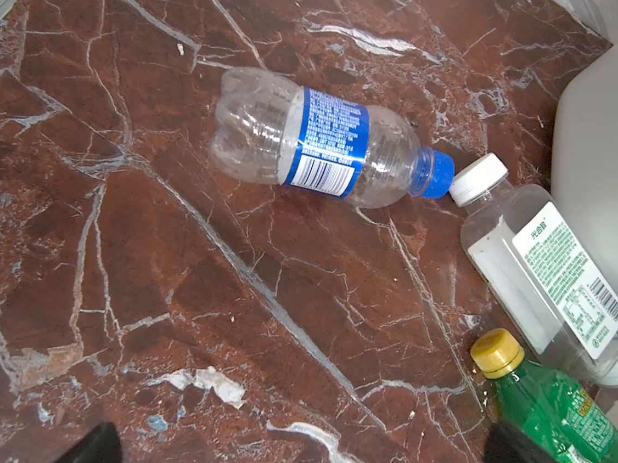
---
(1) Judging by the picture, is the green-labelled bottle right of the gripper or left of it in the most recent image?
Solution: right
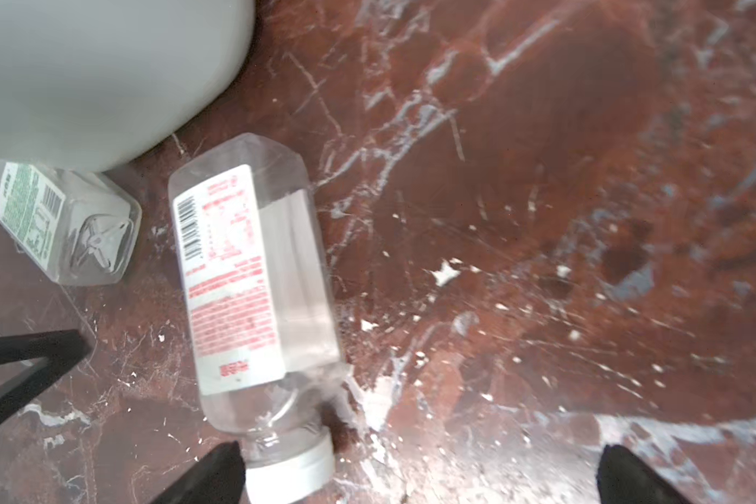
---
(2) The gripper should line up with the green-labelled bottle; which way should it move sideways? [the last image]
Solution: left
